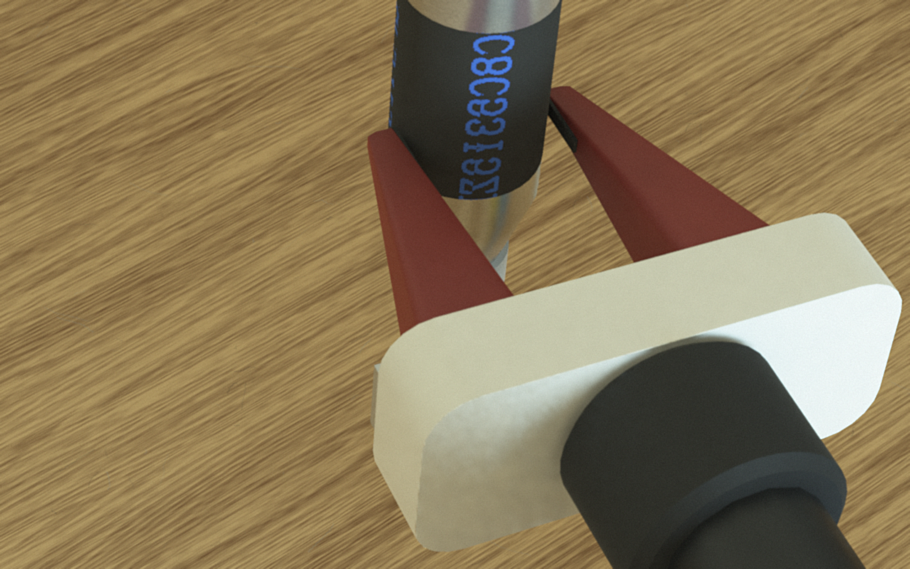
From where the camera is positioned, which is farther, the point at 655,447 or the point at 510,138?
the point at 510,138

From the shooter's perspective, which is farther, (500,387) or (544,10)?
(544,10)

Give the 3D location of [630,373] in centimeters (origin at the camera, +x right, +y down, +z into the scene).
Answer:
(4.1, 2.1, 60.2)

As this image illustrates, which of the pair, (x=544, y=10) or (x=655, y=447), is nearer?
(x=655, y=447)

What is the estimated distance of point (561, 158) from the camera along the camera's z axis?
1.174 metres

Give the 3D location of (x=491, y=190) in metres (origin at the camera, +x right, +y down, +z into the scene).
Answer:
(0.010, -0.025, 0.691)

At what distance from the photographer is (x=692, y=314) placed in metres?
0.613

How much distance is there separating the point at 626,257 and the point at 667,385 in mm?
536

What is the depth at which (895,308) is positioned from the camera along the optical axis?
2.084ft

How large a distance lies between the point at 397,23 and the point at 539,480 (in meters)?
0.128

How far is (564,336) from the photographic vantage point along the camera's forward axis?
1.985 ft

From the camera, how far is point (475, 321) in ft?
1.990

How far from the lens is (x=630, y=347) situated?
60.4 centimetres

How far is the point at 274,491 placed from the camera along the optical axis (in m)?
1.042

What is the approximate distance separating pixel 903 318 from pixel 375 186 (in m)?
0.480

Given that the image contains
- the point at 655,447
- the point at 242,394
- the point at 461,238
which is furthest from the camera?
the point at 242,394

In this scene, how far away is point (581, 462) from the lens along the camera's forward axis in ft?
1.989

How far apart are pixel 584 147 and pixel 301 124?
0.513m

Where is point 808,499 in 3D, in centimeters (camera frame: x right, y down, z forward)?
(8.0, 4.9, 59.0)

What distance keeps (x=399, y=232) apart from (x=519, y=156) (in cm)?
5.1

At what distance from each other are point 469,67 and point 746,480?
139mm

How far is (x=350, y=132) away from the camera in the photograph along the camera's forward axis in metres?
1.185

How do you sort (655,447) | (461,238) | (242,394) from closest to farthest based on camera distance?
(655,447) < (461,238) < (242,394)
